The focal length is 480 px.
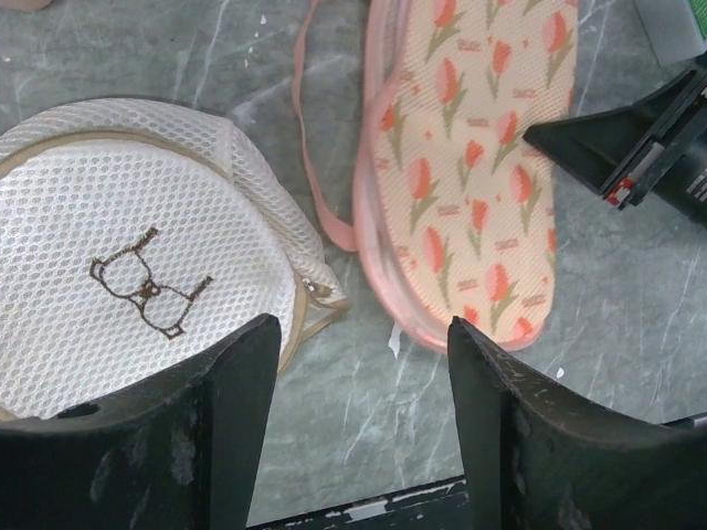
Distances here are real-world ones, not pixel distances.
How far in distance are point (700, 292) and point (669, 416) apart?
0.143 m

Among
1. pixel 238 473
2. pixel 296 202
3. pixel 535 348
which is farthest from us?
pixel 535 348

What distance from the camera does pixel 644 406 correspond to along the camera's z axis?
473mm

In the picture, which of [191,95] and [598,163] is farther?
[598,163]

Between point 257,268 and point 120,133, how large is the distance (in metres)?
0.096

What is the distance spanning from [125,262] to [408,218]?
159 millimetres

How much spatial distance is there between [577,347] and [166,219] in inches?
14.31

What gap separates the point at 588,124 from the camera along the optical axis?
13.34 inches

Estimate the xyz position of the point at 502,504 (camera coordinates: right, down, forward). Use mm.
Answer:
(26, 42, 81)

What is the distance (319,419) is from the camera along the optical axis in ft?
1.068

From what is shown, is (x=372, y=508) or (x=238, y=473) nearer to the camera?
(x=238, y=473)

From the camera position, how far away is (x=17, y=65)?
0.249 metres

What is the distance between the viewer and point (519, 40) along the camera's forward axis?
13.62 inches

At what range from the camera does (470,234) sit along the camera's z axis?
334mm

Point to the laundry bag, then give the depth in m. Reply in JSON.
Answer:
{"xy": [103, 276], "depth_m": 0.240}

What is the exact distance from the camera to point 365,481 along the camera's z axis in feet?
1.120

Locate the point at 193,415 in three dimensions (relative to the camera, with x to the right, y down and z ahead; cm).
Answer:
(-2.7, 2.6, 8.4)

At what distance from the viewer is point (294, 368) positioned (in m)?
0.317
